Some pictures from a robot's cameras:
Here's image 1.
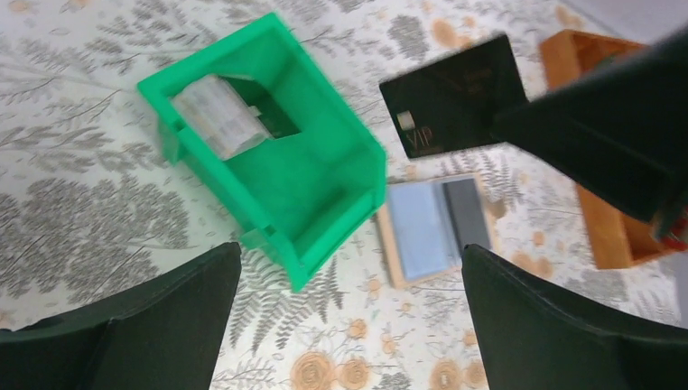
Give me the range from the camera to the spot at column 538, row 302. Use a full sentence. As far as I can tell, the spot at column 538, row 302 is 88 mm from the camera.
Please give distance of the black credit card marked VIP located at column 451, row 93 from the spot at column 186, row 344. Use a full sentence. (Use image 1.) From the black credit card marked VIP located at column 451, row 93 to the spot at column 186, row 344 it is 167 mm.
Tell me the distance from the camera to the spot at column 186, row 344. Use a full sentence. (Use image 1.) The spot at column 186, row 344 appears at a camera distance of 104 mm.
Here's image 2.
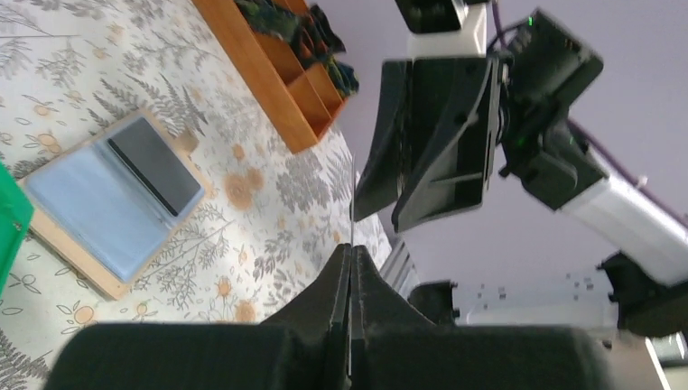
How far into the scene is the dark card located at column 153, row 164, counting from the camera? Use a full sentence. In this image, the depth of the dark card located at column 153, row 164 is roughly 358 mm.
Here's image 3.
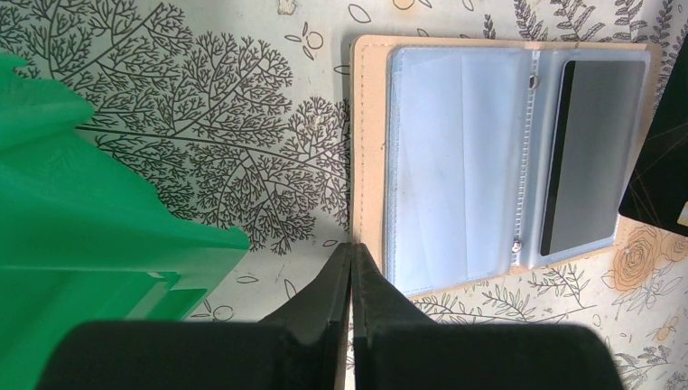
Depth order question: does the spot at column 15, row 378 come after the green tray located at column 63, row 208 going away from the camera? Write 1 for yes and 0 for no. 1
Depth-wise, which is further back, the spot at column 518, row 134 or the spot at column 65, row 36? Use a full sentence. Between the spot at column 65, row 36 and the spot at column 518, row 134, the one that lies farther from the camera is the spot at column 518, row 134.
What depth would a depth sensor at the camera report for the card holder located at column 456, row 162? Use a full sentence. From where the picture was taken, the card holder located at column 456, row 162 is about 155 mm away.
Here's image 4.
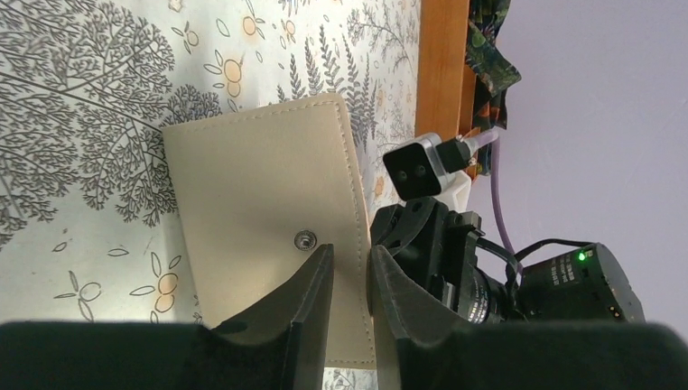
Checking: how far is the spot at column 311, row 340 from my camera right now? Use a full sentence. The depth at the spot at column 311, row 340 is 87 mm.
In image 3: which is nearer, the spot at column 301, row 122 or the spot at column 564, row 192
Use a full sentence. Checking the spot at column 301, row 122 against the spot at column 564, row 192, the one with less depth is the spot at column 301, row 122.
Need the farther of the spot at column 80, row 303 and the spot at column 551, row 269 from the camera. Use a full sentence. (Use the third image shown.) Depth comparison of the spot at column 80, row 303 and the spot at column 551, row 269: the farther is the spot at column 551, row 269.
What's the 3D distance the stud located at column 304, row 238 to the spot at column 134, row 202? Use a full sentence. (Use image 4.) Measured point to point, the stud located at column 304, row 238 and the spot at column 134, row 202 are 63 mm apart.
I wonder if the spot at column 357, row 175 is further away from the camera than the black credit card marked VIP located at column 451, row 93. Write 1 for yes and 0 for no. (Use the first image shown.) 1
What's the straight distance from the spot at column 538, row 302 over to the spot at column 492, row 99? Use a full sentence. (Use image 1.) A straight line from the spot at column 538, row 302 to the spot at column 492, row 99 would be 127 mm long.
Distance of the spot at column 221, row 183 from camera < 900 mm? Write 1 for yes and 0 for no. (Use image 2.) 1
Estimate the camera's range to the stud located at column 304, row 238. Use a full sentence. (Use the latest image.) The stud located at column 304, row 238 has a depth from the camera of 148 mm.
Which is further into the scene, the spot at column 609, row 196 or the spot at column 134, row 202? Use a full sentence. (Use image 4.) For the spot at column 609, row 196 versus the spot at column 134, row 202, the deeper object is the spot at column 609, row 196.
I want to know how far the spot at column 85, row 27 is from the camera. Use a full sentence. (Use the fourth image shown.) Looking through the camera, the spot at column 85, row 27 is about 119 mm away.
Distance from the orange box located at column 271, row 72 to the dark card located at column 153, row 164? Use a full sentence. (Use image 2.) distance from the dark card located at column 153, row 164 to the orange box located at column 271, row 72 is roughly 235 mm
